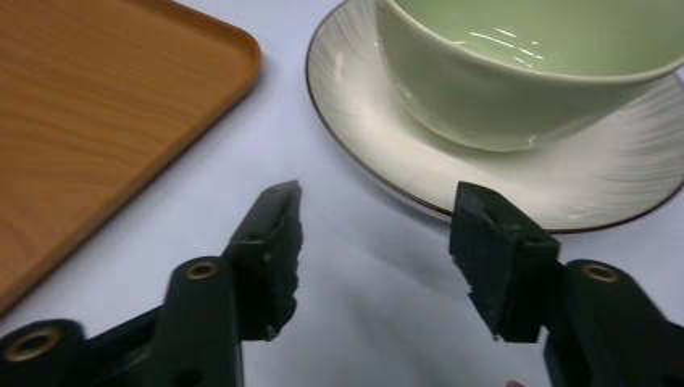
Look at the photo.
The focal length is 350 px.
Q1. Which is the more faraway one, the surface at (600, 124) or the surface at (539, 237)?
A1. The surface at (600, 124).

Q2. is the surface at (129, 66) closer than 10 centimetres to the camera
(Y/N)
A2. N.

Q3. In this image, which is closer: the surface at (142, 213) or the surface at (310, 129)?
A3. The surface at (142, 213).

